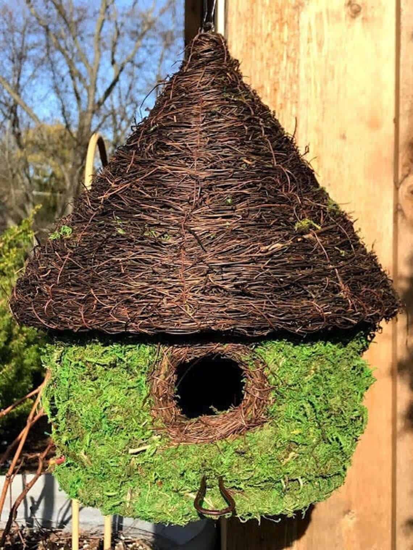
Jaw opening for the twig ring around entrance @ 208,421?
6.4 centimeters.
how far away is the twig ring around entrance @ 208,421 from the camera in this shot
50.1 centimeters.
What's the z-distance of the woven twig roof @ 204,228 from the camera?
47.0 centimeters.
